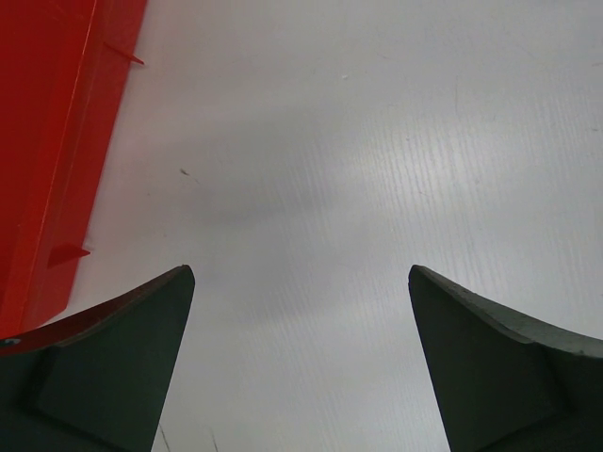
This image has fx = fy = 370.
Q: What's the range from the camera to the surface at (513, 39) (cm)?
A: 24.4 centimetres.
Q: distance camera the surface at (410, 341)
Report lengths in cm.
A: 28.7 centimetres.
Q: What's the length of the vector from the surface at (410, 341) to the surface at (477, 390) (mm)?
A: 206 millimetres.
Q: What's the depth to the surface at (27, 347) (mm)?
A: 73 millimetres.
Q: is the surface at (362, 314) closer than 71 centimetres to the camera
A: Yep.
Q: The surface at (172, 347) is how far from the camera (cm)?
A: 13.0 centimetres.
